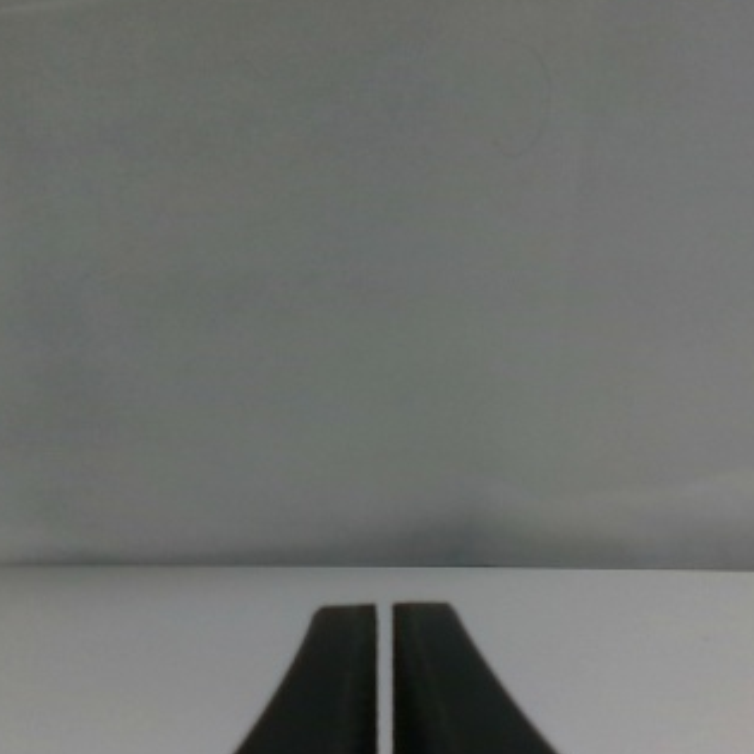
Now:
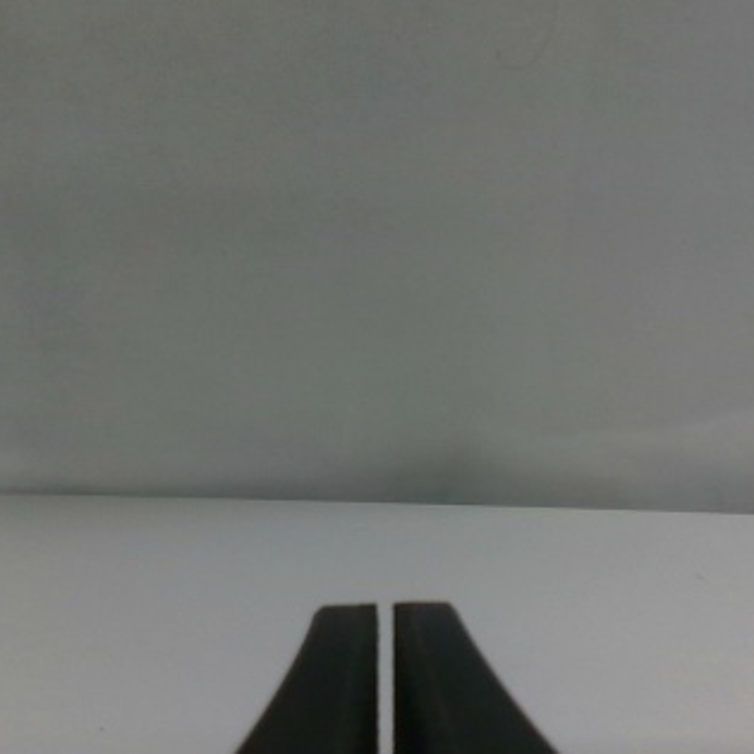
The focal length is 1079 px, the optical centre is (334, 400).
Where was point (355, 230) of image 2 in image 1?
[363, 309]
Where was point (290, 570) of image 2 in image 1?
hidden
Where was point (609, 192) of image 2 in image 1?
[606, 267]
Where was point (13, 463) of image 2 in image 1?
[38, 535]
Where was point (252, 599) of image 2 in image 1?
[273, 670]
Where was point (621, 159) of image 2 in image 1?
[616, 236]
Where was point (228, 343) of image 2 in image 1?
[243, 418]
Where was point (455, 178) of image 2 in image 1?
[458, 258]
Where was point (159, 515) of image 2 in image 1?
[180, 585]
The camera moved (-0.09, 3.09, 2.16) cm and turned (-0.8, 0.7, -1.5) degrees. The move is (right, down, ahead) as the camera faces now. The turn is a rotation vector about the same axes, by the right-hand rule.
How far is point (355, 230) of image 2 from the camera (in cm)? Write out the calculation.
Same point in image 1: (363, 309)
Lens distortion: small
With the camera's turn undone = (363, 309) rotated by (0.8, -0.7, 1.5) degrees = (352, 294)
Disparity in y = 294 - 230 = 64 px
Pixels from centre = 294 - 400 = -106 px
Depth = (focal length * move down - pixels from centre * move ahead) / disparity = (1079 * 3.09 - (-106) * 2.16) / 64 = (3334.11 - (-228.96)) / 64 = 3563.07 / 64 = 55.7 cm
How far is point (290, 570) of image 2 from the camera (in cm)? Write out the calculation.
Same point in image 1: hidden, so can't triangulate
Depth by eye: about 55.1 cm
